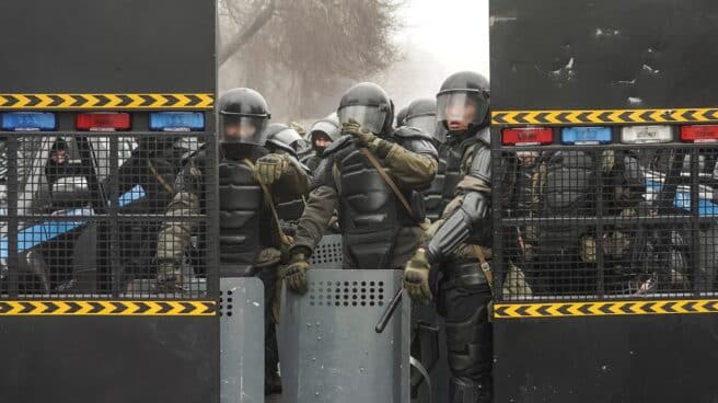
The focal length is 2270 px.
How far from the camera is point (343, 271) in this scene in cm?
1315

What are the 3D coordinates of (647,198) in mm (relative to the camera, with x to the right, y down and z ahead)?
(1425, -14, 11209)

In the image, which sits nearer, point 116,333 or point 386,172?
point 116,333

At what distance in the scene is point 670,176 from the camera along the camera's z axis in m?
11.2

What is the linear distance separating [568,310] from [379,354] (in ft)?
6.39

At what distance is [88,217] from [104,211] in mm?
82

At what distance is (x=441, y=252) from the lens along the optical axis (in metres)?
12.6

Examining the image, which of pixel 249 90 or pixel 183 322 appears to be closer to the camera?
pixel 183 322

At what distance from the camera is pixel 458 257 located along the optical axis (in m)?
13.4

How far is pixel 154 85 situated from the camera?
10.7 metres

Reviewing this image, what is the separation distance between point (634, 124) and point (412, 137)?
4545 millimetres

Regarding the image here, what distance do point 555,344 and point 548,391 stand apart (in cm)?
24

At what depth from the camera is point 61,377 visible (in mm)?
10748

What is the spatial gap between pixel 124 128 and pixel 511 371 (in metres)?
2.27

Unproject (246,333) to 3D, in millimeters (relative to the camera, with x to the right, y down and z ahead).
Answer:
(-594, 698, 12007)

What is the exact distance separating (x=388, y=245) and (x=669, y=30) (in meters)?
4.98

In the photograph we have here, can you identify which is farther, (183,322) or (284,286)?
(284,286)

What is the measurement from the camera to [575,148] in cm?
1111

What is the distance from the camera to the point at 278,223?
16.0 m

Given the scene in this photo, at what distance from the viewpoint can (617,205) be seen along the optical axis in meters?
11.2

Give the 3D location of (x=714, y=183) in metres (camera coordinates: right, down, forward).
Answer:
(1.75, -0.09, 11.19)
